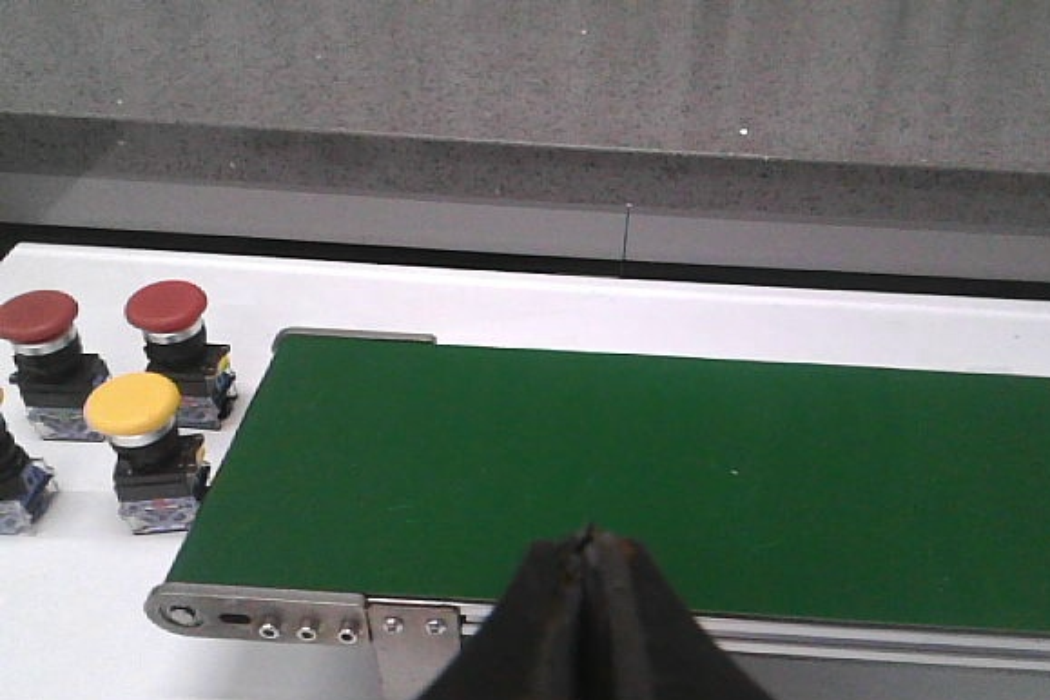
Moving the yellow button at (x=138, y=403) which way, right or left, would make it more off-centre in the picture? Answer in JSON.
Answer:
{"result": "left"}
When adding a border on one side to centre the yellow button at (x=138, y=403), which side gets the border, left or right? Answer in JSON.
Answer:
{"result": "left"}
